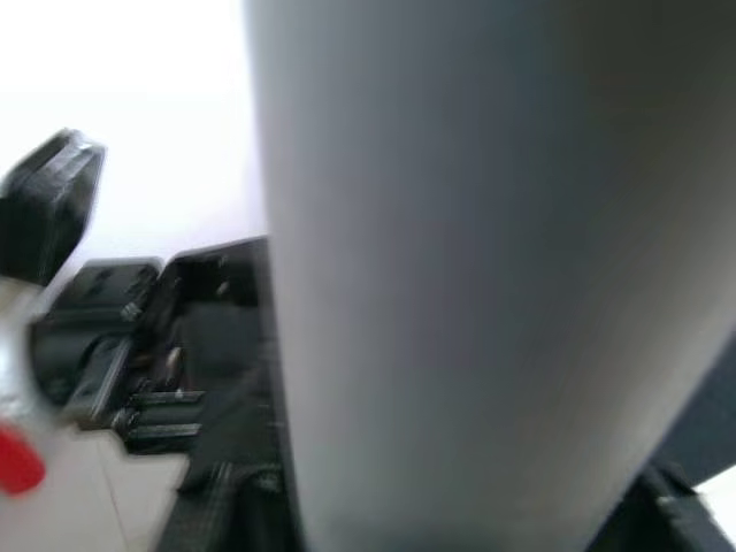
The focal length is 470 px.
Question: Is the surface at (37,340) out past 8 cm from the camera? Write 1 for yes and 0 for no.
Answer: 1

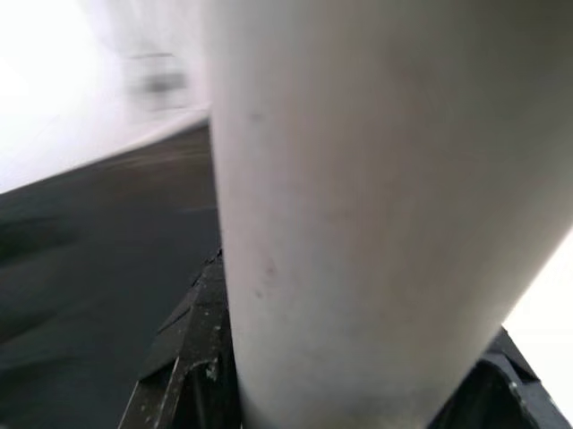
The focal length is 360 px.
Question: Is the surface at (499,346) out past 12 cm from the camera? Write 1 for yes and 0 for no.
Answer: 0

